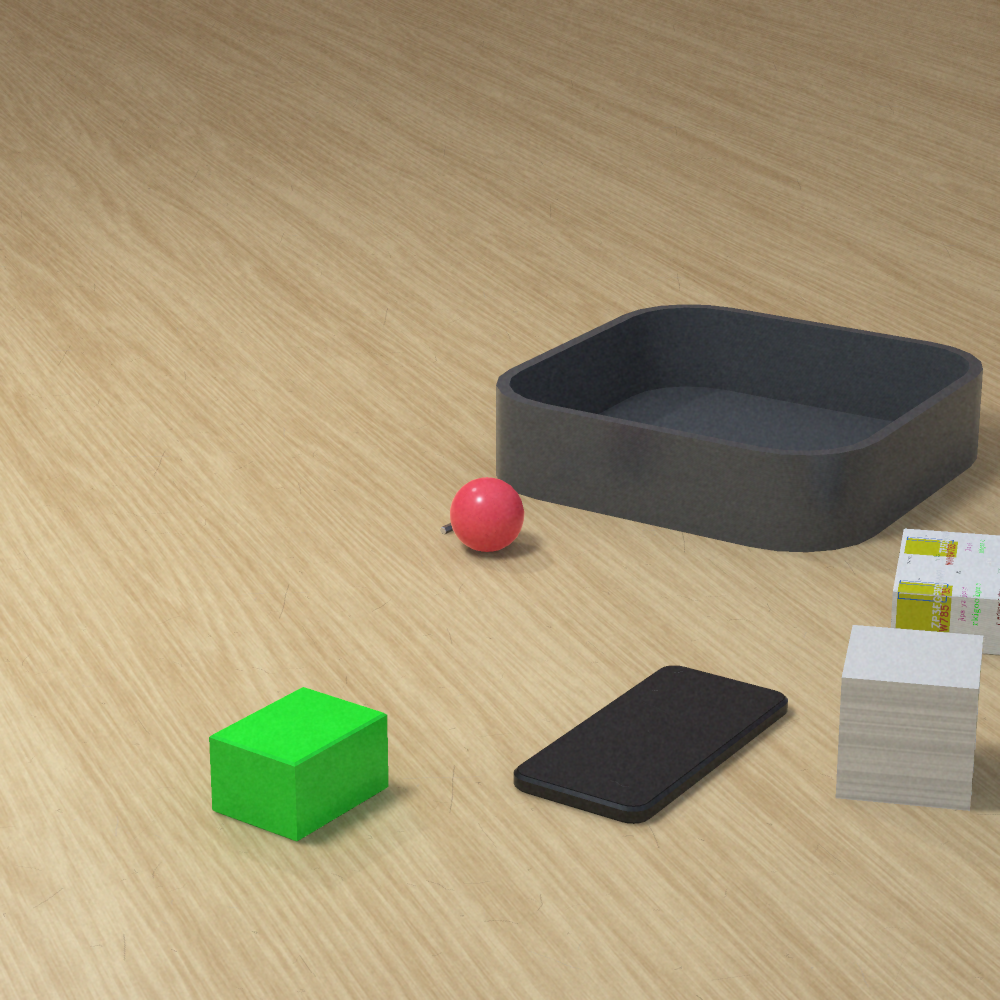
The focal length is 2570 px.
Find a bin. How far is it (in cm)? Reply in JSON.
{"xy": [746, 403], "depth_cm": 160.3}
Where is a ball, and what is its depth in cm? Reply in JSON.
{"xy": [487, 514], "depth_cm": 135.4}
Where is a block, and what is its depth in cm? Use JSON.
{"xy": [909, 717], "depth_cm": 108.9}
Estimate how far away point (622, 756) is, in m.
1.129
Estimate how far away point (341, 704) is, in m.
1.112
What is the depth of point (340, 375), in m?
1.666
